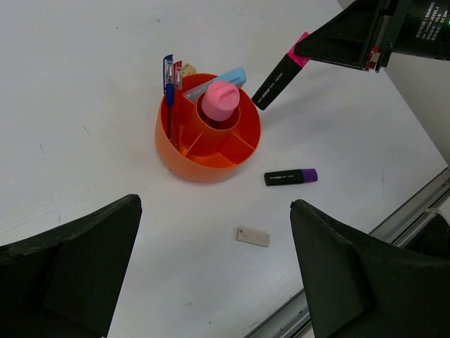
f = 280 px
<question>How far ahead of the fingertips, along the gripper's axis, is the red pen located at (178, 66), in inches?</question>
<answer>Looks like 10.0 in.</answer>
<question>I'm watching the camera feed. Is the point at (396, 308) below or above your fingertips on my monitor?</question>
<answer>In the photo, the point at (396, 308) is below the fingertips.</answer>
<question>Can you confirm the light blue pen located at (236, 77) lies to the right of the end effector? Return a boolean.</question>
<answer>True</answer>
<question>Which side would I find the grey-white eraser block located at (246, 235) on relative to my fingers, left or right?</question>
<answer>right</answer>
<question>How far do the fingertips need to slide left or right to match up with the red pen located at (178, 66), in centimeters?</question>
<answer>Approximately 5.7 cm left.</answer>
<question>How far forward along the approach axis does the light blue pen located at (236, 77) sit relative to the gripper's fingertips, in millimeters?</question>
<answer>254 mm more.</answer>
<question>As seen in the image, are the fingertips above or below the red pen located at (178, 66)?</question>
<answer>The fingertips appear below the red pen located at (178, 66) in the image.</answer>
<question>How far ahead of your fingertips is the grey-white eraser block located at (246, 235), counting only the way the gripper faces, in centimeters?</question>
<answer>Still 11.8 cm.</answer>
